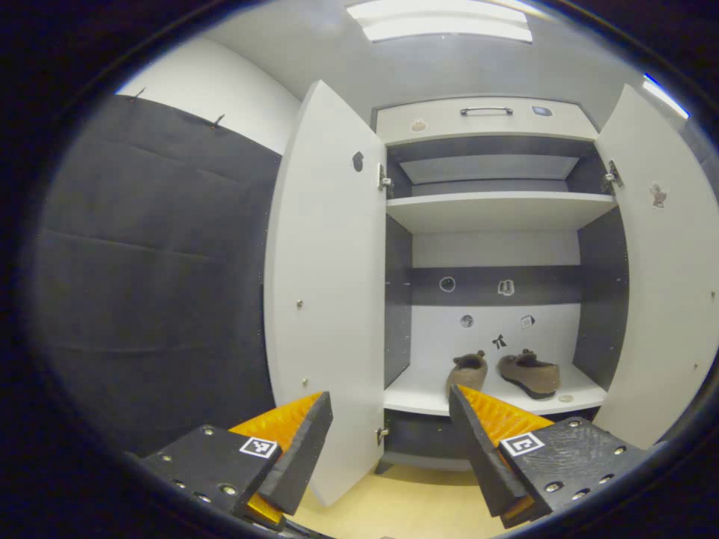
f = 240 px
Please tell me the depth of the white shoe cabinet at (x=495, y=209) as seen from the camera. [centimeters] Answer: about 41.6 centimeters
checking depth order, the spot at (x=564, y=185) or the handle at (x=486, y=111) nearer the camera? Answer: the handle at (x=486, y=111)
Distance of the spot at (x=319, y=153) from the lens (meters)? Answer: about 0.273 meters
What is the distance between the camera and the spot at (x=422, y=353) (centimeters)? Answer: about 65.1 centimeters
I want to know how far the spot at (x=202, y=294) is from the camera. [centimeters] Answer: about 80.4 centimeters
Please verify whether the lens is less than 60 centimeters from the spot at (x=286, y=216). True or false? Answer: true
